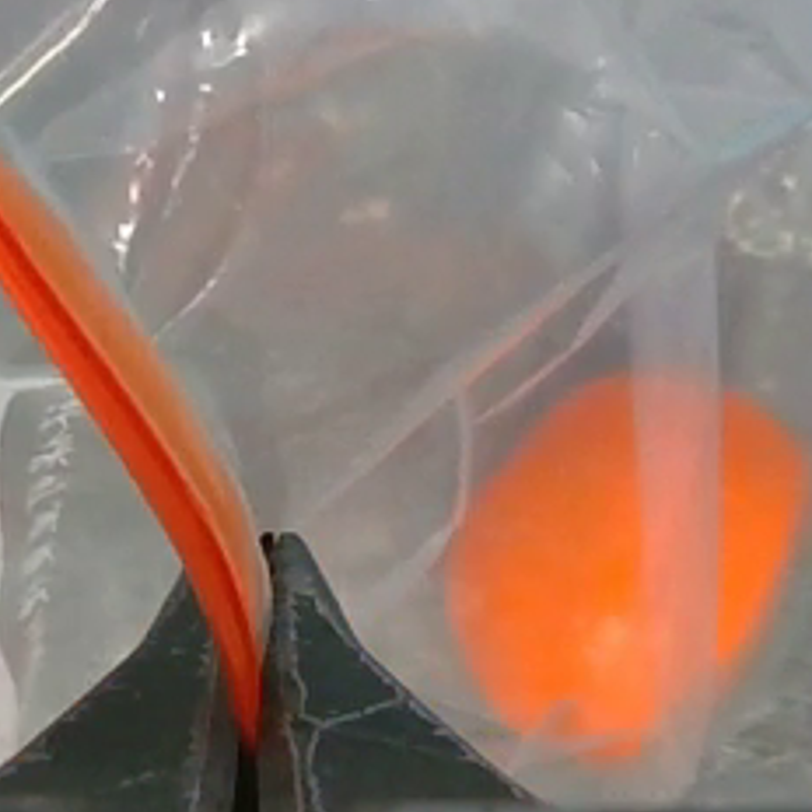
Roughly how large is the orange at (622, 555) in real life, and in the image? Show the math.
True size ≈ 9.3 cm
Opposite edges: (532, 737), (707, 387)
Apparent size = √((707 - 532)² + (737 - 387)²) = 391 px
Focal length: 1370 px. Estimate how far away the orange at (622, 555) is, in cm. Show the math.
Distance = focal length · true size / apparent size = 1370 · 9.3 / 391 = 32.6 cm
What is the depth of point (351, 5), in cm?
30.9
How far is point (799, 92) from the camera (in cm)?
32.0
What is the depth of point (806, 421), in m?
0.33
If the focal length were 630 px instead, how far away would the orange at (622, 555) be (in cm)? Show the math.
Distance = focal length · true size / apparent size = 630 · 9.3 / 391 = 15.0 cm
